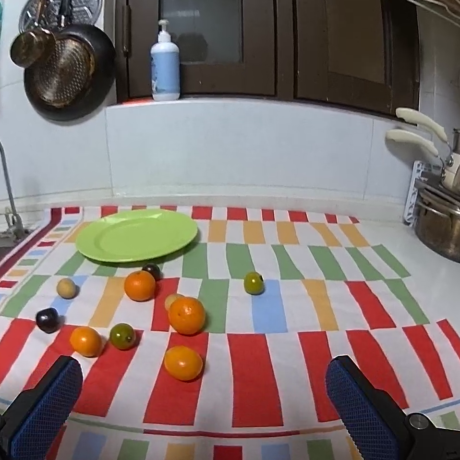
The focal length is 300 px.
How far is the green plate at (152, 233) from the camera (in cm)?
53.8
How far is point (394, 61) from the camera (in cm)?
48.0
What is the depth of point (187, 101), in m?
0.53
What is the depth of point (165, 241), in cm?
50.7
